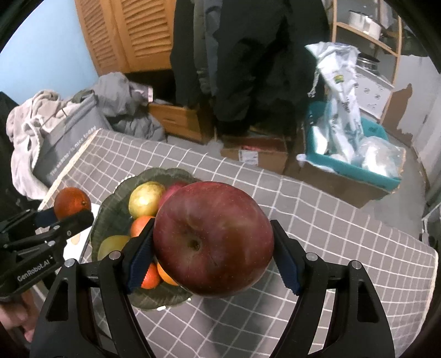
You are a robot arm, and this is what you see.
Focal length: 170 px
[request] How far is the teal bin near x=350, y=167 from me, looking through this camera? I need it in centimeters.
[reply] 33.2
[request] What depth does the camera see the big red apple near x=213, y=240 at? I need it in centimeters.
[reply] 7.8
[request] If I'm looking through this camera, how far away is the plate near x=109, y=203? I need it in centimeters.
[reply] 28.1
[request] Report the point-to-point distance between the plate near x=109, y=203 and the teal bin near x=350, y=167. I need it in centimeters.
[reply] 55.7
